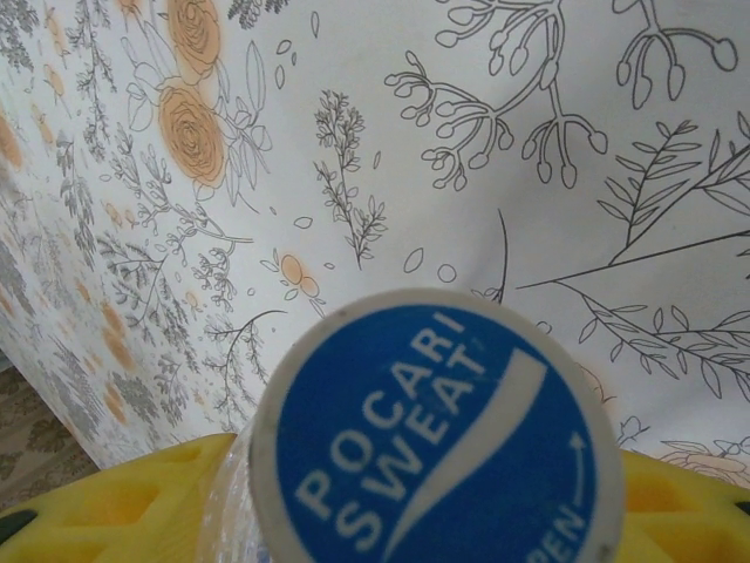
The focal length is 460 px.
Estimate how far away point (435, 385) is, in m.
0.062
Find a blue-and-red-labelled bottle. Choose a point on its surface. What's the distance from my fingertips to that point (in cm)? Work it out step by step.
Where the fingertips would meet: pixel (384, 455), depth ≈ 9.3 cm
Blue-and-red-labelled bottle: pixel (428, 431), depth ≈ 5.8 cm
Forward = object depth - fingertip depth = 5.8 - 9.3 = -3.5 cm
Right of the fingertips ≈ 0.5 cm
Down from the fingertips ≈ -1.7 cm
Straight-line distance = √(forward² + right² + down²) = √((-3.5)² + 0.5² + (-1.7)²) = 3.9 cm
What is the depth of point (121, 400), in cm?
43.9
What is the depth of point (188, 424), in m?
0.348
